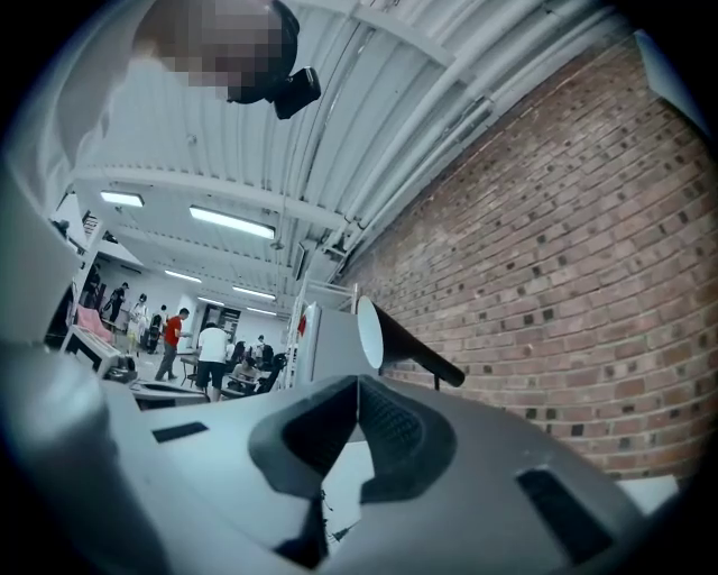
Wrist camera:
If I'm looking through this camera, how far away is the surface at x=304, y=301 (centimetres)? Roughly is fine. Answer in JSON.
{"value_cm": 164}
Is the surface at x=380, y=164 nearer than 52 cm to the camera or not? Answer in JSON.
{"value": false}
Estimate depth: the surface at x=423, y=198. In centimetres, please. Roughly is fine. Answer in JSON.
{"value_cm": 127}
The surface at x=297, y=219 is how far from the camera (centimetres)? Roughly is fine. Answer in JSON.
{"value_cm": 222}
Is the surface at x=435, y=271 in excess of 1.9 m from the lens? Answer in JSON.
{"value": false}
